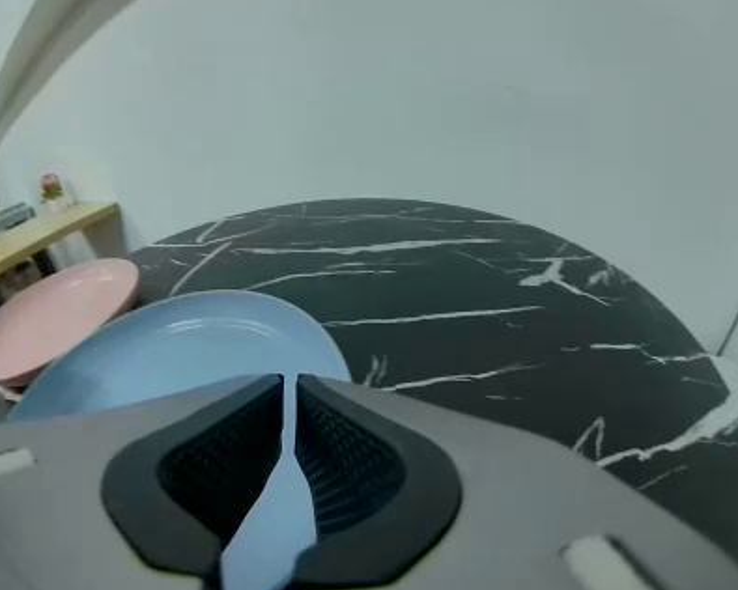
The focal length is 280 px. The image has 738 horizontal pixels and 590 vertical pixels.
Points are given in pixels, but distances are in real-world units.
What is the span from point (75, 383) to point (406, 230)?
1.408 ft

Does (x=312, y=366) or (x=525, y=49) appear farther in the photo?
(x=525, y=49)

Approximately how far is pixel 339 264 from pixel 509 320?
0.640ft

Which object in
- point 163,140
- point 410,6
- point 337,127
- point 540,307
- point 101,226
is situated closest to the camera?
point 540,307

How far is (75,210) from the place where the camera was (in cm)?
69.9

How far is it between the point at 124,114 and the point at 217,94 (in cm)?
40.0

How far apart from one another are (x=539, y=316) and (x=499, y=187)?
306 mm

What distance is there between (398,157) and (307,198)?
0.697ft

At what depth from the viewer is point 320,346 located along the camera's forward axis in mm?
195

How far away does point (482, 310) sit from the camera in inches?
10.53

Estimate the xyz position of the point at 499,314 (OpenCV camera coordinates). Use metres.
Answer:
(0.120, 0.020, 0.263)

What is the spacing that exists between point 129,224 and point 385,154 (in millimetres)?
959

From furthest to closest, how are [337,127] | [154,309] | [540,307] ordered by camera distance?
[337,127], [540,307], [154,309]

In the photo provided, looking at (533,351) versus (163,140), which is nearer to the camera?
(533,351)

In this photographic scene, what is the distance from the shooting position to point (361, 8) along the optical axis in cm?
33.0

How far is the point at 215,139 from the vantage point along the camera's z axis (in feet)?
1.706

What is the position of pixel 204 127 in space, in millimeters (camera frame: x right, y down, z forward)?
(-374, -391, 507)

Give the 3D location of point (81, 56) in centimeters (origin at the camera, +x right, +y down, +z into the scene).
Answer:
(-90.2, -76.2, 39.2)

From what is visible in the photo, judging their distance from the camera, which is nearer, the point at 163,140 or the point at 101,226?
the point at 163,140

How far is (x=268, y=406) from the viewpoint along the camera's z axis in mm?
92

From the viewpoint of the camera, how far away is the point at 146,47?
0.386 meters

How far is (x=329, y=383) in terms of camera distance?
10.3 cm

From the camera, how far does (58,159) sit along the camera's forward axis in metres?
0.681
